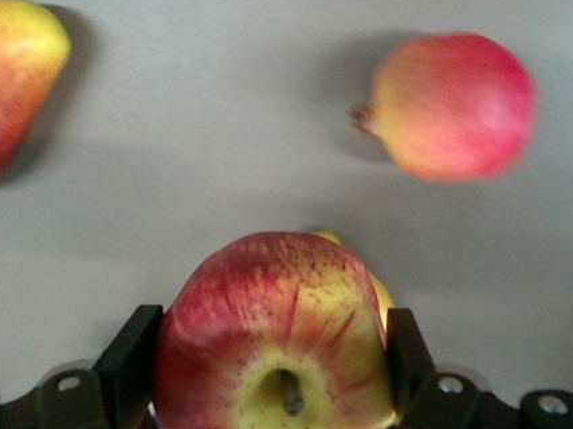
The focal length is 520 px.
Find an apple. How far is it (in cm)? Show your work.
Location: (273, 370)
Endpoints: (157, 348), (383, 348)
Apparent size = 383 - 157 = 226 px
Physical size ≈ 5.9 cm
Distance from the camera = focal length · physical size / apparent size = 520 · 5.9 / 226 = 13.6 cm
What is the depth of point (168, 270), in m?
0.312
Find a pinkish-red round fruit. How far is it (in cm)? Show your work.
Location: (452, 109)
Endpoints: (380, 67), (526, 149)
Apparent size = √((526 - 380)² + (149 - 67)²) = 167 px
Physical size ≈ 7.8 cm
Distance from the camera = focal length · physical size / apparent size = 520 · 7.8 / 167 = 24.3 cm
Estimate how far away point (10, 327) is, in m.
0.318
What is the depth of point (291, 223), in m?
0.308
